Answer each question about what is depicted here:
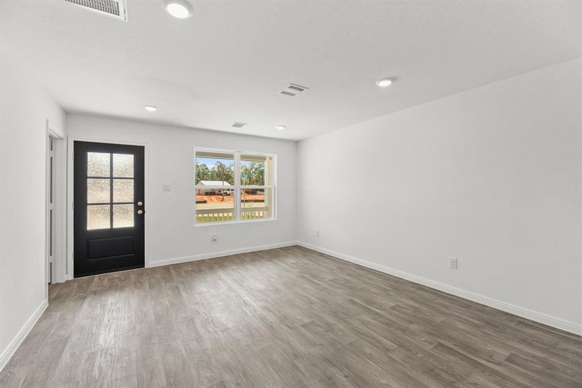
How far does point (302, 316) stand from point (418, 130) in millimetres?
2923

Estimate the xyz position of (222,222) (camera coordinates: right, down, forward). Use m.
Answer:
(-1.43, 0.58, 5.22)

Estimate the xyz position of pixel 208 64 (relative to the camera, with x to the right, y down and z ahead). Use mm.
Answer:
(-781, -1228, 2381)

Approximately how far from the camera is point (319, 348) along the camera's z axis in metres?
2.11

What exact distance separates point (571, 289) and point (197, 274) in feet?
14.6

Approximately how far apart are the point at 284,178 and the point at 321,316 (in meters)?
3.70

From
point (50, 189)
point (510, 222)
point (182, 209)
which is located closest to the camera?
point (510, 222)

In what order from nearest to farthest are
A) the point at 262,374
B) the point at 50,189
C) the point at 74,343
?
the point at 262,374
the point at 74,343
the point at 50,189

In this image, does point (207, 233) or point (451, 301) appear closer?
point (451, 301)

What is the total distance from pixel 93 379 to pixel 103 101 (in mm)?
3163

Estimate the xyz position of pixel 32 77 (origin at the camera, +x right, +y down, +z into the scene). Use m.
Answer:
(-2.60, -1.17, 2.52)

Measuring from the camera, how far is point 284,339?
7.39ft

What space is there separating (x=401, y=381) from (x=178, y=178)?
14.3ft

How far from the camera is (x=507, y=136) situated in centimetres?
274

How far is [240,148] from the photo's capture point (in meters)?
5.35

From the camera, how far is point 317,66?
2.43 metres

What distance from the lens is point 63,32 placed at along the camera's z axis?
1.91 metres

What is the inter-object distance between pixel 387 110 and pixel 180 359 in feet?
12.8

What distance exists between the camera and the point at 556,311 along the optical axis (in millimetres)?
2430

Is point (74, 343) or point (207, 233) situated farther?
point (207, 233)

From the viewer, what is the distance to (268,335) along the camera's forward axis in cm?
231

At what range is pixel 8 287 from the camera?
6.68 ft

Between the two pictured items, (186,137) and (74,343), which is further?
(186,137)
